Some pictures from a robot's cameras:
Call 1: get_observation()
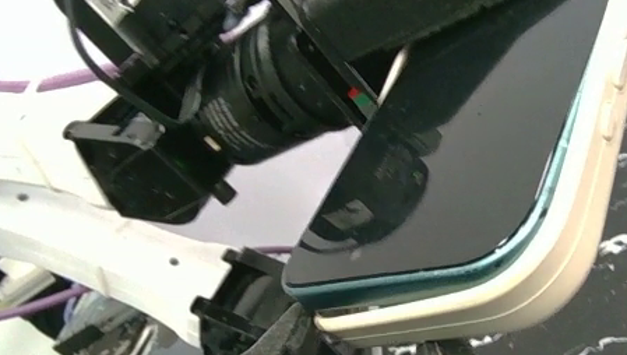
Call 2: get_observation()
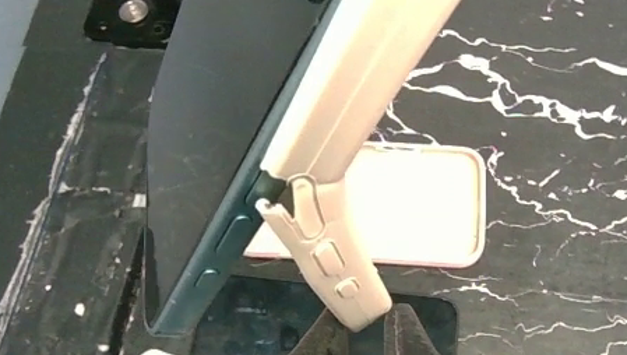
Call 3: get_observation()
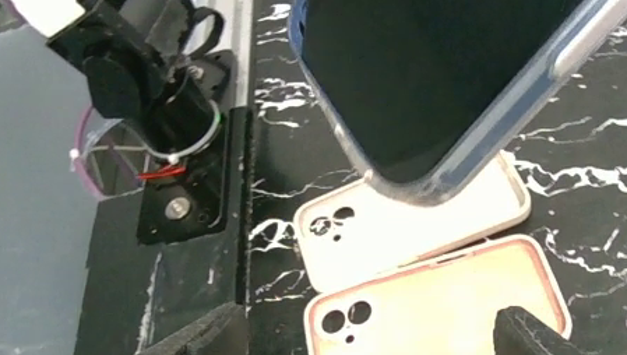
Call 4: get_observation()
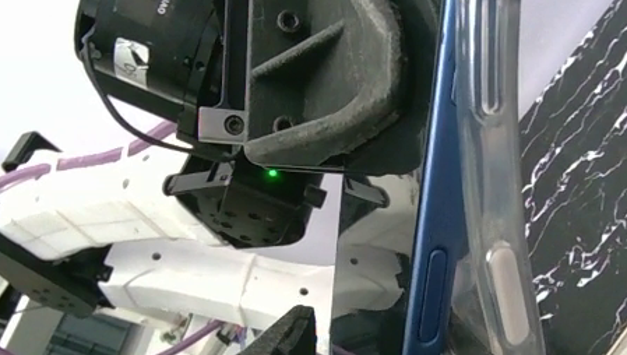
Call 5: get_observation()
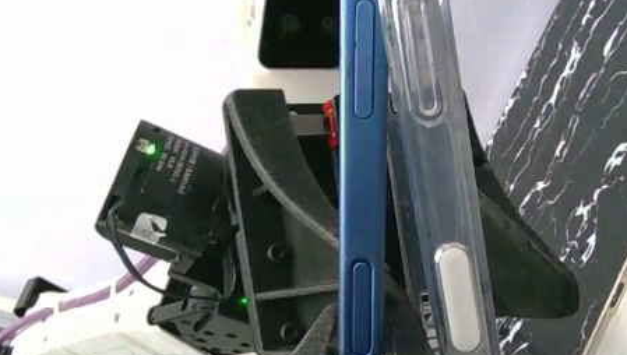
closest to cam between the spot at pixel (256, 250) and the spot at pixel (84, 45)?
spot at pixel (256, 250)
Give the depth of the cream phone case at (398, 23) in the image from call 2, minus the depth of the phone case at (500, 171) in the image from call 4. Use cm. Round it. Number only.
-3
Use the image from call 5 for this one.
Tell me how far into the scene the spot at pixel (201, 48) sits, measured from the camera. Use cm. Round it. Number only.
70
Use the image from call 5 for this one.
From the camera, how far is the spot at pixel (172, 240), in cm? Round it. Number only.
31
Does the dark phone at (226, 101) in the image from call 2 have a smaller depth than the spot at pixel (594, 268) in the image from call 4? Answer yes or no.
Yes
